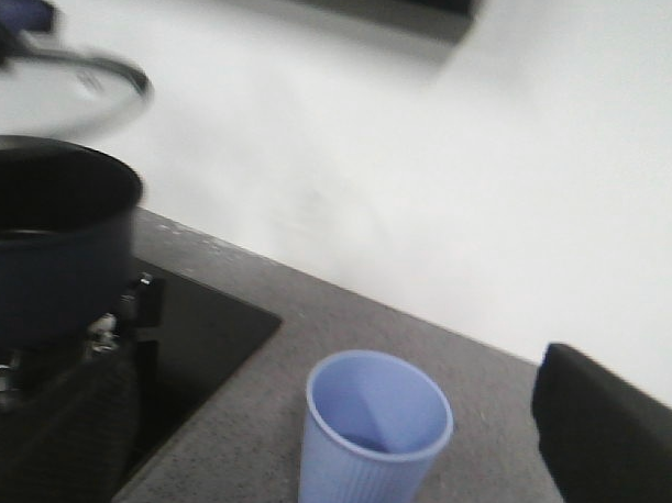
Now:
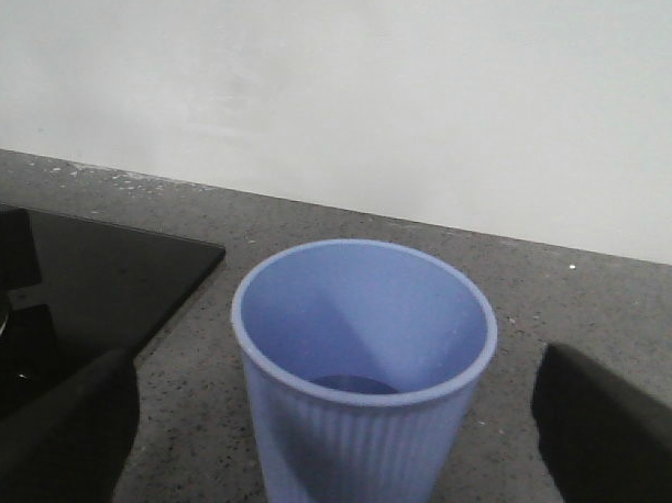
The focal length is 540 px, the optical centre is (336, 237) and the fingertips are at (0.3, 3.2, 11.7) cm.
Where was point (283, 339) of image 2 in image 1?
[326, 409]
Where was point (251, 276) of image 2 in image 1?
[320, 367]
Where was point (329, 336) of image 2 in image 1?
[355, 411]
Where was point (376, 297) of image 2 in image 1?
[387, 392]
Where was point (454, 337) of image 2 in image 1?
[428, 424]
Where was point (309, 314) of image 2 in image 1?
[347, 395]
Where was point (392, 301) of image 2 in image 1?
[396, 396]
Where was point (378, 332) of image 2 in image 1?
[384, 413]
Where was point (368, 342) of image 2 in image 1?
[376, 417]
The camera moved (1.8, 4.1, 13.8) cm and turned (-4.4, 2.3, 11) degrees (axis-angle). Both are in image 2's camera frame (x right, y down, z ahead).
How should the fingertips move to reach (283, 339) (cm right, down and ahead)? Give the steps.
Match in image 1: (326, 409)
Lens distortion: small
With the camera's turn undone = (326, 409) rotated by (4.4, -2.3, -11) degrees = (333, 365)
Disparity in x = 333 − 283 = 50 px
Pixels from centre = 333 − 336 = -3 px
Depth = (focal length × move right − pixels from centre × move ahead) / disparity = (540 × 1.8 − (-3) × 13.8) / 50 = (972 − (-41.4)) / 50 = 1013.4 / 50 = 20.3 cm
Right of the camera = (x − centre x) × depth / focal length = (283 − 336) × 20.3 / 540 = -2.0 cm
Down from the camera = (y − centre y) × depth / focal length = (339 − 237) × 20.3 / 540 = 3.8 cm
From the fingertips = (right, down, depth) − fingertips = (-2.0, 3.8, 20.3) − (0.3, 3.2, 11.7) = (-2.3, 0.6, 8.6) cm
Between the fingers? no
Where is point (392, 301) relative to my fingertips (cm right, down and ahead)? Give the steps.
Match in image 1: (396, 396)
Lens distortion: small
With the camera's turn undone = (396, 396) rotated by (4.4, -2.3, -11) degrees = (398, 340)
Disparity in y = 340 − 301 = 39 px
Pixels from centre = 340 − 237 = 103 px
Depth = (focal length × move down − pixels from centre × move ahead) / disparity = (540 × 4.1 − 103 × 13.8) / 39 = (2214 − 1421.4) / 39 = 792.6 / 39 = 20.3 cm
Right of the camera = (x − centre x) × depth / focal length = (392 − 336) × 20.3 / 540 = 2.1 cm
Down from the camera = (y − centre y) × depth / focal length = (301 − 237) × 20.3 / 540 = 2.4 cm
From the fingertips = (right, down, depth) − fingertips = (2.1, 2.4, 20.3) − (0.3, 3.2, 11.7) = (1.8, -0.8, 8.6) cm
Between the fingers? no
